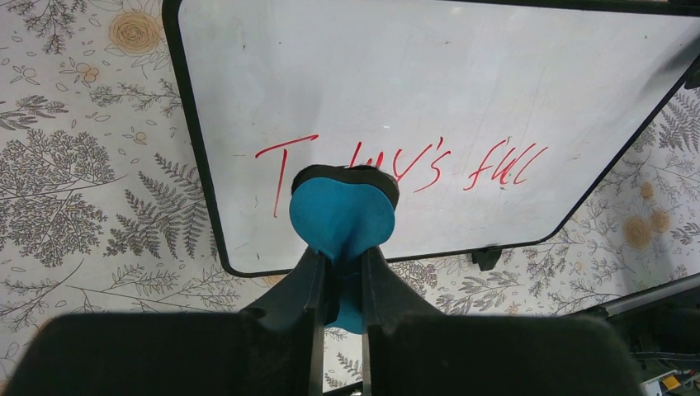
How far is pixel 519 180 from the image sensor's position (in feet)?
0.860

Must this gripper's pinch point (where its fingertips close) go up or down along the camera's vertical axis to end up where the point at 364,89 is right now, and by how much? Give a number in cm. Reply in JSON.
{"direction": "up", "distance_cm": 7.6}

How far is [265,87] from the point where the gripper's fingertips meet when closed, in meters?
0.085

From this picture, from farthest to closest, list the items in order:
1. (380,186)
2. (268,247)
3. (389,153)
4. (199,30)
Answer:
(268,247), (389,153), (199,30), (380,186)

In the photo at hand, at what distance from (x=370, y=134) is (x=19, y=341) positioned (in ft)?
0.950

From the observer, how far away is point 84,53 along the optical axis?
0.953ft

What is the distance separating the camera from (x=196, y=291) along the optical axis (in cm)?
28.6

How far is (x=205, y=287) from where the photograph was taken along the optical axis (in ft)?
0.946

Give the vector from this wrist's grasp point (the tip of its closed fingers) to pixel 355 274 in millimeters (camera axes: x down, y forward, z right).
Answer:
(6, -26, 4)

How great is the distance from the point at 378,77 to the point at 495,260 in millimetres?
229

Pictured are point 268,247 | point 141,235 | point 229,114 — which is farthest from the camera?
point 141,235

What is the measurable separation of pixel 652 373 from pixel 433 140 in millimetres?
389

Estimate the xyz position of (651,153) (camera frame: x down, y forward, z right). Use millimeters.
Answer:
(-58, 434, 372)

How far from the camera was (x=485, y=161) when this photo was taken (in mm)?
239

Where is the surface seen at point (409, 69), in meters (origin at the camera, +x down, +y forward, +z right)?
(-0.066, 0.177, 0.029)

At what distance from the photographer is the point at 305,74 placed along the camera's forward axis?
167mm

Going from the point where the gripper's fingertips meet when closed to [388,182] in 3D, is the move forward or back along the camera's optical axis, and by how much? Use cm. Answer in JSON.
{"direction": "back", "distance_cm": 2.8}

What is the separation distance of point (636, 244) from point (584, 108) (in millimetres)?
283

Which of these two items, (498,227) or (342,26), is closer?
(342,26)

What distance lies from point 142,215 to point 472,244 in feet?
0.914

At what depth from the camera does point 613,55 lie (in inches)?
7.71

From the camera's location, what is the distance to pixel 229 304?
29.1 cm

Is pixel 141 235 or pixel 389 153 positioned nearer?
pixel 389 153

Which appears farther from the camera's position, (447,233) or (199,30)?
(447,233)

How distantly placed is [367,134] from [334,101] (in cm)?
3.0

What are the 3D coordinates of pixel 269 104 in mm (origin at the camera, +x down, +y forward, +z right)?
(-48, 174, -40)

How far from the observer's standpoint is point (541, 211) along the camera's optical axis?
301 millimetres
